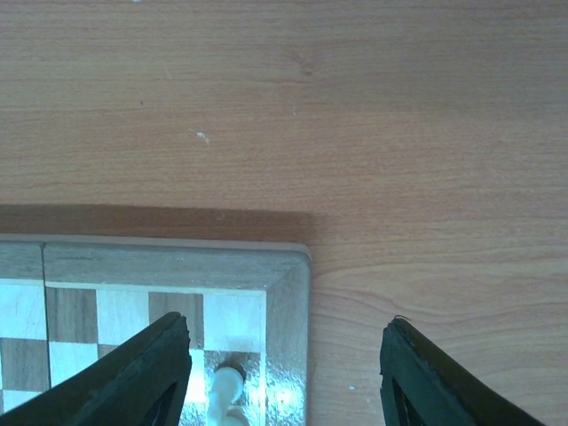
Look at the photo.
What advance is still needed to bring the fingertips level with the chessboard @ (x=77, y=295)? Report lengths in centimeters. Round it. Depth-wise, along the approach, the chessboard @ (x=77, y=295) lies in front of the fingers by 7 centimeters.
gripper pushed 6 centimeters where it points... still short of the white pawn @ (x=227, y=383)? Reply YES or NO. NO
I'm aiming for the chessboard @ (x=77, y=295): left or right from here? To bring the tool in line with the chessboard @ (x=77, y=295), nudge it left.
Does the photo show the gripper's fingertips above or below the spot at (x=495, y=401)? The gripper's fingertips appear above the spot at (x=495, y=401) in the photo.
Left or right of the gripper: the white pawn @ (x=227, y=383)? For alignment with the white pawn @ (x=227, y=383), the direction of travel is left.
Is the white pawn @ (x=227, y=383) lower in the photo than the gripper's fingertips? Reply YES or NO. YES.
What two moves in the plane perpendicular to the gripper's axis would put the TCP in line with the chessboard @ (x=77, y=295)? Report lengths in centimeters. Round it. In the gripper frame, pointing the fingers straight at the chessboard @ (x=77, y=295) calls for a shift of 11 centimeters to the left and 5 centimeters down.
